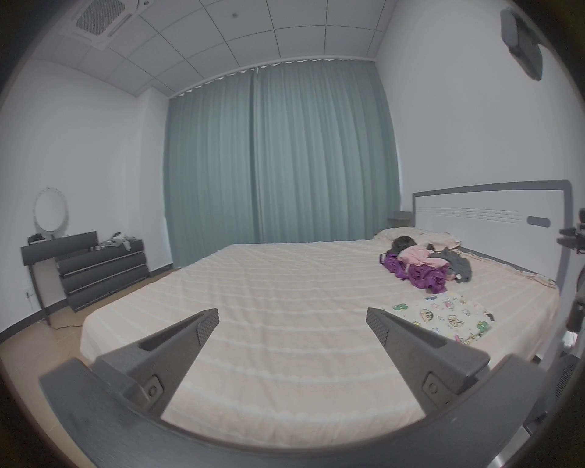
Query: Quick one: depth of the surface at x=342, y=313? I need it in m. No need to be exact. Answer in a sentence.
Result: The surface at x=342, y=313 appears at a camera distance of 0.44m.
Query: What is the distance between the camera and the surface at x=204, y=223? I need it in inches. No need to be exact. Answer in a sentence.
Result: From where the picture was taken, the surface at x=204, y=223 is about 76in away.
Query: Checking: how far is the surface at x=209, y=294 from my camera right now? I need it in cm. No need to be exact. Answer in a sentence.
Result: The distance between the lens and the surface at x=209, y=294 is 59cm.
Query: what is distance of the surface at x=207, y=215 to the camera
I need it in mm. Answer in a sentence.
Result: From where the picture was taken, the surface at x=207, y=215 is about 1916mm away.
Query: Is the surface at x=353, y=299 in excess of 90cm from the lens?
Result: no
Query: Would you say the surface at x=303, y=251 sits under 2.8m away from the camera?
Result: yes
